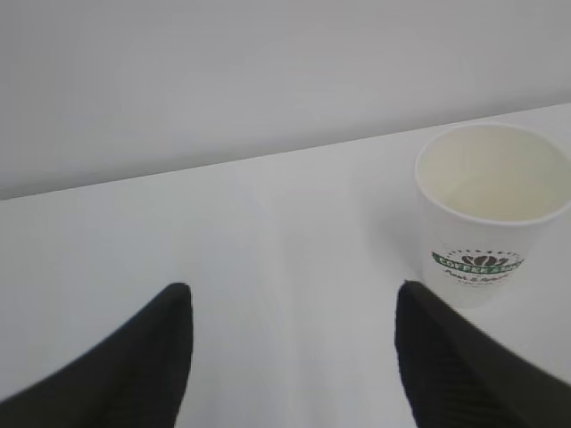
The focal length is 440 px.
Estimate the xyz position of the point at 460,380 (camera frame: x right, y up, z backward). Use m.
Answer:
(0.032, -0.033, -0.081)

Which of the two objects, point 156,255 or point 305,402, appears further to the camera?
point 156,255

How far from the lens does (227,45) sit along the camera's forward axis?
0.38 metres

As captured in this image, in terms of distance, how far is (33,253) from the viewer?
0.43m

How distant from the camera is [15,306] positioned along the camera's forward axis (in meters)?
0.39

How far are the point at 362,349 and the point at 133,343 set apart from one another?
26.8cm

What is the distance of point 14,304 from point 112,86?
212mm

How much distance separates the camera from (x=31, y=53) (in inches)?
14.33

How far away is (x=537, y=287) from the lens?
1.118 feet

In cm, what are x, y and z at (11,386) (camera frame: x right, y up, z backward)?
(-21.1, -14.4, -34.0)

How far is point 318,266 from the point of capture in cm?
38.2

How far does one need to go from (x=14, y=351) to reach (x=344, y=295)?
27.2 cm

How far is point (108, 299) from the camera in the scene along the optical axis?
383mm

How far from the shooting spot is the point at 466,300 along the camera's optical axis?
328 mm

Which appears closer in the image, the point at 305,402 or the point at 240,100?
the point at 305,402

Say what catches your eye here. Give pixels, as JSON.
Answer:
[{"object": "cup", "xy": [489, 215]}]

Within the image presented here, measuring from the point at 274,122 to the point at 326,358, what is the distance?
24.6 centimetres

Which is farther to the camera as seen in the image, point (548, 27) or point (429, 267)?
point (548, 27)
